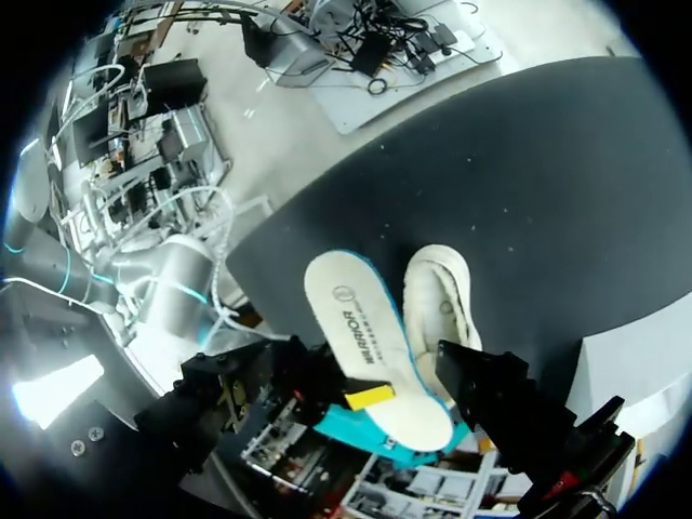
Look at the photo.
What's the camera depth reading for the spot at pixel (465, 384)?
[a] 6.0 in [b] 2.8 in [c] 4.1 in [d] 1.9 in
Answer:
b
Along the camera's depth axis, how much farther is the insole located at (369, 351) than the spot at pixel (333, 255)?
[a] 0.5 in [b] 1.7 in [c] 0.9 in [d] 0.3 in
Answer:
c
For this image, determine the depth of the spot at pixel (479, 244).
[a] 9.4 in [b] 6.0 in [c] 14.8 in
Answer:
a
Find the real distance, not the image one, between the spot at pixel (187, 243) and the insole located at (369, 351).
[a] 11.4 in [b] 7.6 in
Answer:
a
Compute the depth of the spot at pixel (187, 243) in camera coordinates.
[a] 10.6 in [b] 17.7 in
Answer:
a
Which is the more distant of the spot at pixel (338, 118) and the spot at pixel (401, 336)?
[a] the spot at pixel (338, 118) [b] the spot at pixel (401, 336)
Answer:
a
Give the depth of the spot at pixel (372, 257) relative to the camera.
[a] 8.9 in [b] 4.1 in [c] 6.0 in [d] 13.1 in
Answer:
d
